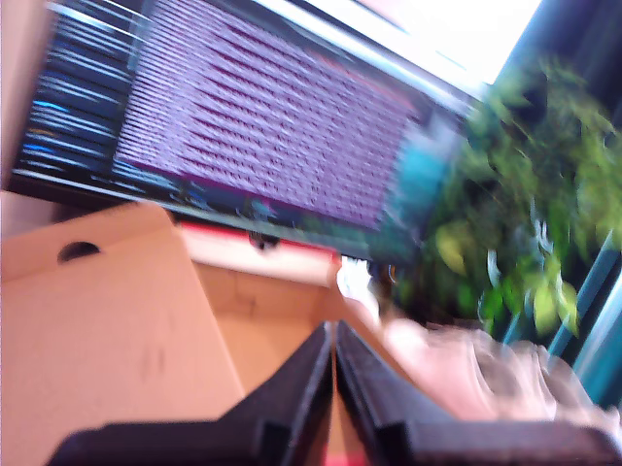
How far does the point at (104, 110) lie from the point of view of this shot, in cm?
About 45cm
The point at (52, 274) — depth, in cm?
About 40cm
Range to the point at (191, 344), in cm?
About 29cm
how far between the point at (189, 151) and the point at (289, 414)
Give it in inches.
About 18in
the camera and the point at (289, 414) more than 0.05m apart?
Yep
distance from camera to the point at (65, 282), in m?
About 0.38m
